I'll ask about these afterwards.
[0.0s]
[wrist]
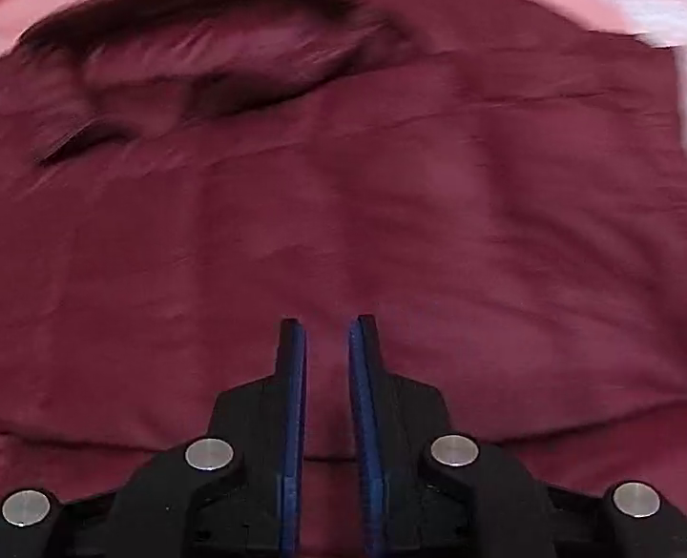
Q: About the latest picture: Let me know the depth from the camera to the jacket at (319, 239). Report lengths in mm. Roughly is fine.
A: 221
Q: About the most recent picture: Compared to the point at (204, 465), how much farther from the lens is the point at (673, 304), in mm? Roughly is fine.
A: 94
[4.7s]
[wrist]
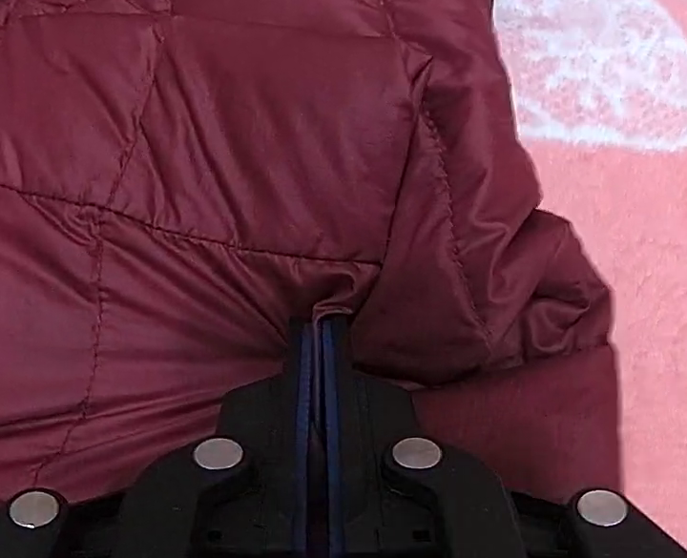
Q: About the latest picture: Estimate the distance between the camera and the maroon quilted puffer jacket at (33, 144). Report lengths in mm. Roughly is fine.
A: 118
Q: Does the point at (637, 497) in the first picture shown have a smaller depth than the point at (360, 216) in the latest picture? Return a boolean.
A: true
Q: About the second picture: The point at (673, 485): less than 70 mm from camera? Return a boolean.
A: false
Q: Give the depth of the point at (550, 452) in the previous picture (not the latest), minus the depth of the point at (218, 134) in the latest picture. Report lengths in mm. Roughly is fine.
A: 40
